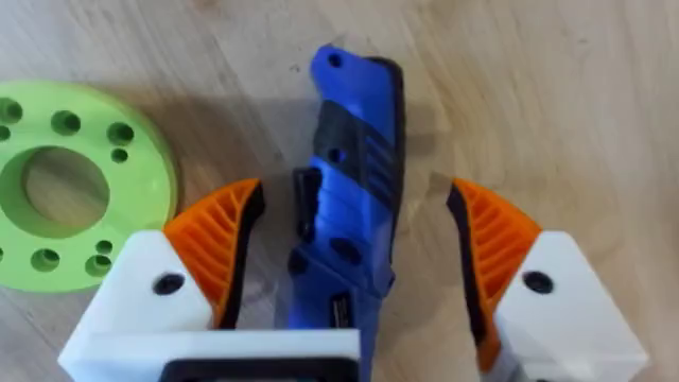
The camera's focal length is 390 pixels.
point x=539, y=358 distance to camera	11.8 centimetres
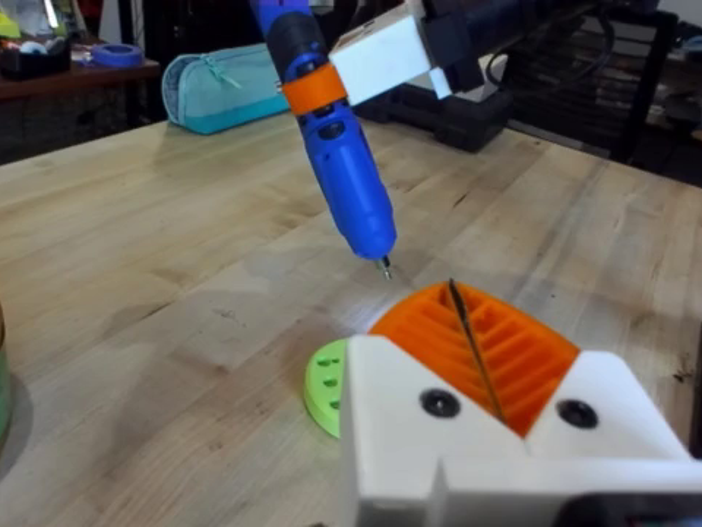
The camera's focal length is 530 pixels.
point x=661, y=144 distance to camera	152.9 centimetres
